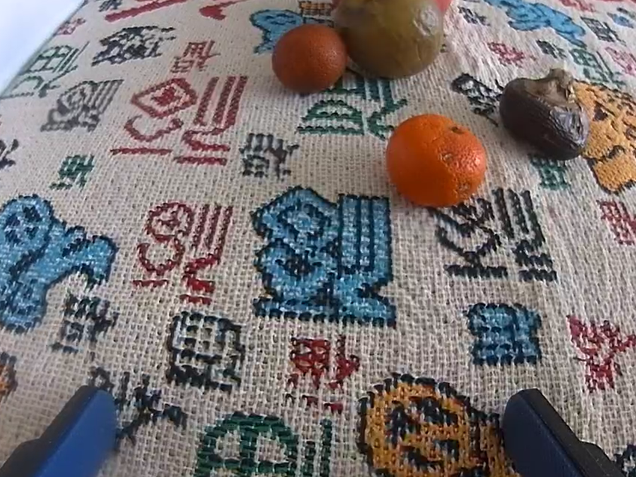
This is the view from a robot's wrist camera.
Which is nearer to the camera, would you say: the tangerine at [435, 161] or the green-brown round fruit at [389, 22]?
tangerine

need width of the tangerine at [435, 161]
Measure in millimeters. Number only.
33

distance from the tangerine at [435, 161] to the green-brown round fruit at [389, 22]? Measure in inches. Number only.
3.0

